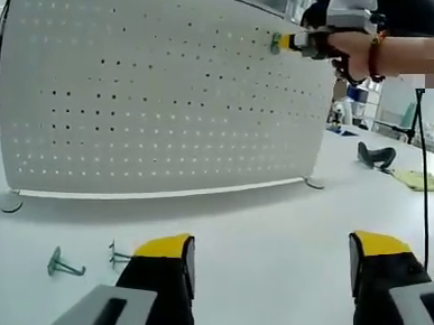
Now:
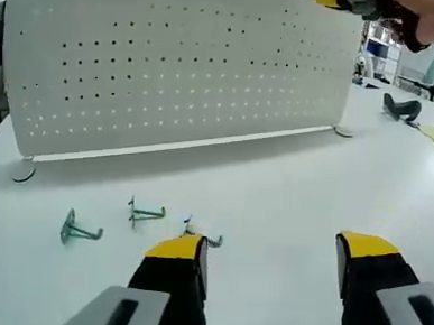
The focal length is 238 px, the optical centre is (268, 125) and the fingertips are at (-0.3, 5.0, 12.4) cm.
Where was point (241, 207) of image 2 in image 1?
[215, 255]
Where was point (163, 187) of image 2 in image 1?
[141, 233]
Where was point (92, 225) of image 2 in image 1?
[76, 263]
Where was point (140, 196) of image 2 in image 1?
[120, 241]
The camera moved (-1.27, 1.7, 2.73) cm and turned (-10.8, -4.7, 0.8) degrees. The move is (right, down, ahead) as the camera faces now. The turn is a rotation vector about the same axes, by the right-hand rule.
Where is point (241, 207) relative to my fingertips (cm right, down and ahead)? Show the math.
In image 1: (215, 255)
Lens distortion: too large to triangulate
Estimated depth ≈ 28.7 cm
Right of the camera ≈ -3.4 cm
Down from the camera ≈ 10.4 cm
Offset = (right, down, depth) - fingertips = (-3.4, 10.4, 28.7) - (-0.3, 5.0, 12.4) = (-3.1, 5.4, 16.3) cm
Is that point where the fingertips would close? no
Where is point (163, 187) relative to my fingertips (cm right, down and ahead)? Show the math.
In image 1: (141, 233)
Lens distortion: too large to triangulate
Estimated depth ≈ 29.1 cm
Right of the camera ≈ -14.2 cm
Down from the camera ≈ 8.4 cm
Offset = (right, down, depth) - fingertips = (-14.2, 8.4, 29.1) - (-0.3, 5.0, 12.4) = (-13.9, 3.4, 16.7) cm
Is that point where the fingertips would close? no
